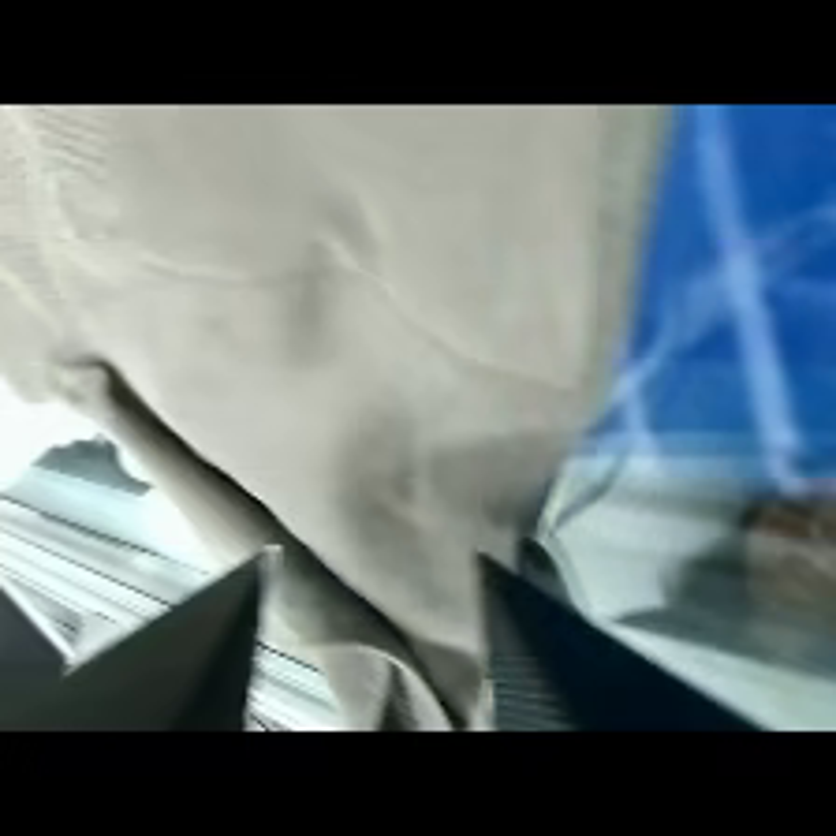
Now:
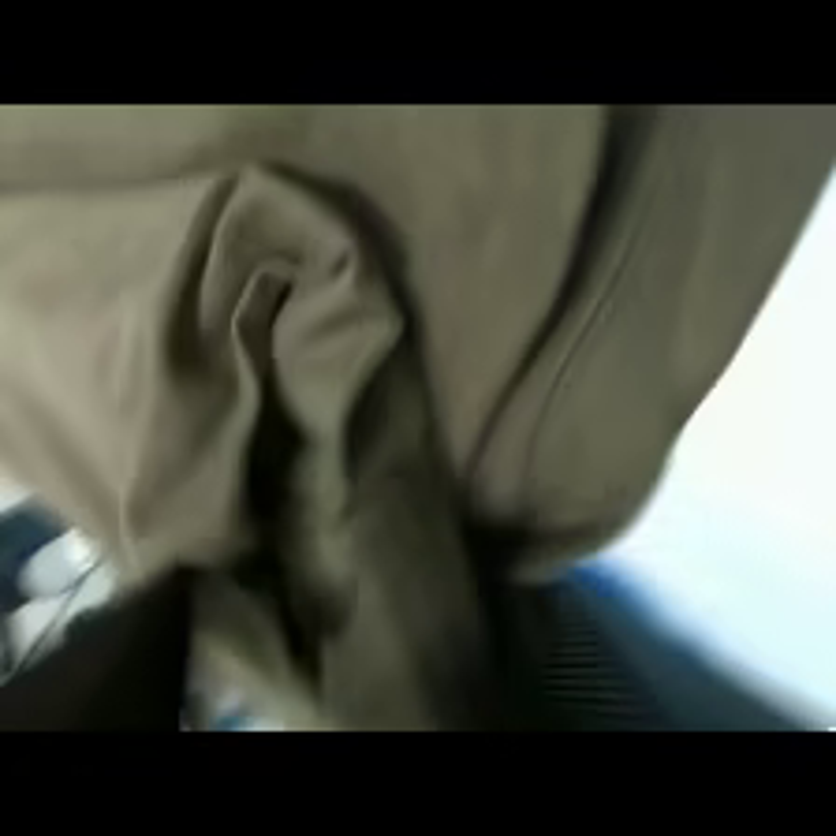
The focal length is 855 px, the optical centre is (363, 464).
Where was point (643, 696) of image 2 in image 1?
on the gripper
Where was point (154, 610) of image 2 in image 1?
on the gripper
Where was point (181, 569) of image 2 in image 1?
moved
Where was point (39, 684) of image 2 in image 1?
on the gripper
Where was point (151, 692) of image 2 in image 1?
on the gripper
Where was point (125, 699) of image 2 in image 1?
on the gripper
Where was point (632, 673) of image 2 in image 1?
on the gripper
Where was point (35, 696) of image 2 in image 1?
on the gripper
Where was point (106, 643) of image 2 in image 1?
on the gripper
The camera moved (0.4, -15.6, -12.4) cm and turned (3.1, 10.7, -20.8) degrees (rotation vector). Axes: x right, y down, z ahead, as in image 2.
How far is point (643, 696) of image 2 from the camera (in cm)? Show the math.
Same point in image 1: it moves with the camera, so can't triangulate
Depth ≈ 13.1 cm
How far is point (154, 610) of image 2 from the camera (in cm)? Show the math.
Same point in image 1: it moves with the camera, so can't triangulate
Depth ≈ 15.9 cm
